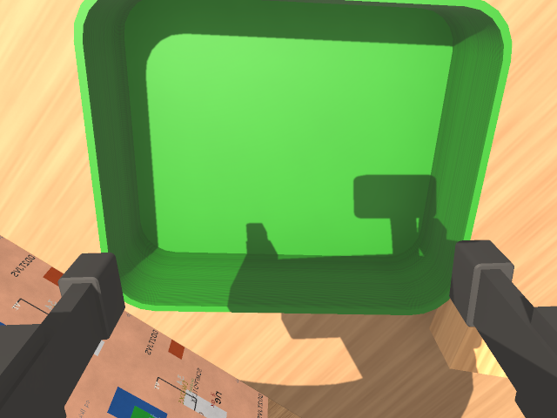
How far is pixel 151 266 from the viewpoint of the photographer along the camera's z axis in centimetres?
31.3

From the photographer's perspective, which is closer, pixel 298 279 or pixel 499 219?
pixel 298 279

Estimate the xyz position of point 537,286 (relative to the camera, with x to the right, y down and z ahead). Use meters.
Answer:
(0.208, 0.062, 0.362)

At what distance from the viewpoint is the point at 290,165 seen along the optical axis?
1.033 ft

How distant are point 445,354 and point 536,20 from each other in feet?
0.784

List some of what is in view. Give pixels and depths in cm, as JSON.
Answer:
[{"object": "bin", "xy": [288, 148], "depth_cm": 31.0}]

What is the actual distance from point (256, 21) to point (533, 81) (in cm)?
18.6

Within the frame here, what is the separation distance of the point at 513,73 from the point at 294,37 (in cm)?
14.6

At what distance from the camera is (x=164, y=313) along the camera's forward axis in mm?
364

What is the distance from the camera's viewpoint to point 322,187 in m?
0.322

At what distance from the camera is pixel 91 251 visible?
1.120 feet

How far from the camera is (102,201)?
25.1 centimetres

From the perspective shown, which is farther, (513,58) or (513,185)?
(513,185)

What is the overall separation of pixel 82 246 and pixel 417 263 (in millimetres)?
245

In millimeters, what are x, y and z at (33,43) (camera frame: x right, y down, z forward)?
(-152, -102, 284)

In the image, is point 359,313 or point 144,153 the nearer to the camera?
point 359,313

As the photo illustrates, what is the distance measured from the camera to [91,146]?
0.782ft

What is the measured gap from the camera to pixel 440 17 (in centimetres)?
28.0
